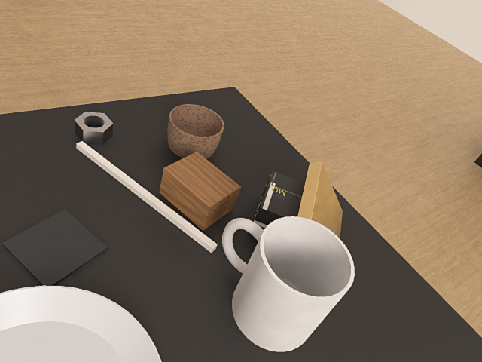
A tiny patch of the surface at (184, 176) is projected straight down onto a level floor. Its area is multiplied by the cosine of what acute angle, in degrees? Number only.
0
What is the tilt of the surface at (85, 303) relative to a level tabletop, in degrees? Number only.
43
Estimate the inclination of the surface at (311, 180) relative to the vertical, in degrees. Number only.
48
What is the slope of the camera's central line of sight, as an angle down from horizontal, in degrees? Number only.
41
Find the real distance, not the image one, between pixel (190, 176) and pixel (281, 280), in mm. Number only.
175
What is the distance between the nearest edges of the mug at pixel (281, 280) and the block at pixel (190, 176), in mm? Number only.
37
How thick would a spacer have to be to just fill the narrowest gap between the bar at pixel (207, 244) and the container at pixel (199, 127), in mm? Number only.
78
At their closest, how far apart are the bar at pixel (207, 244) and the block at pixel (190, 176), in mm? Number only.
7
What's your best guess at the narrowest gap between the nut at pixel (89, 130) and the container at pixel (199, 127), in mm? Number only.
67
